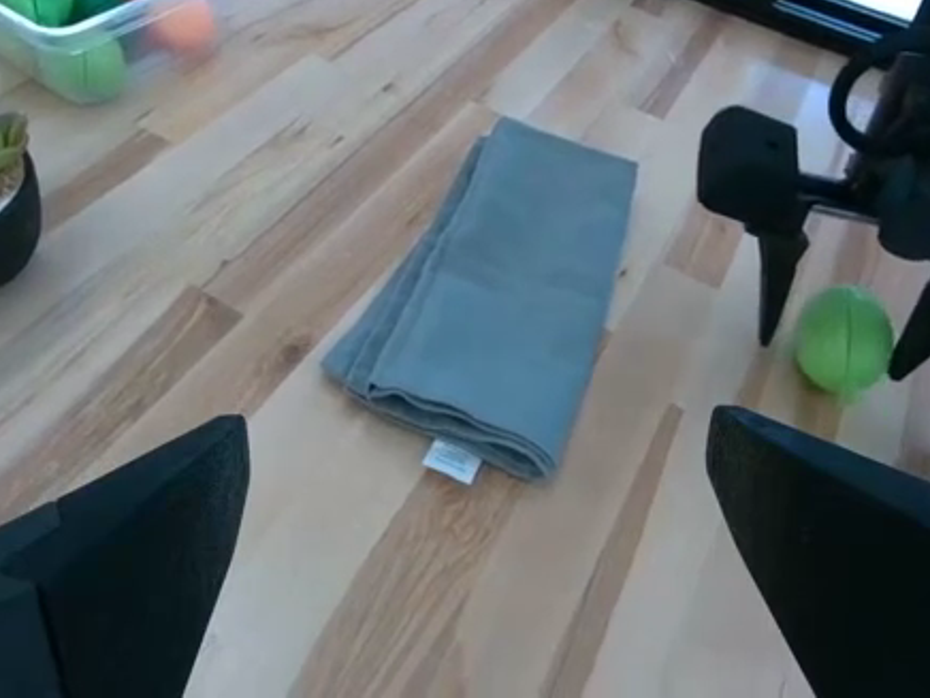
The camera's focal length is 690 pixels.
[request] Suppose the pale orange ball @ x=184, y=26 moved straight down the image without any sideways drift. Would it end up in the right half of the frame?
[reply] no
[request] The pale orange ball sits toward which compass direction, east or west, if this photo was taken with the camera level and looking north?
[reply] west
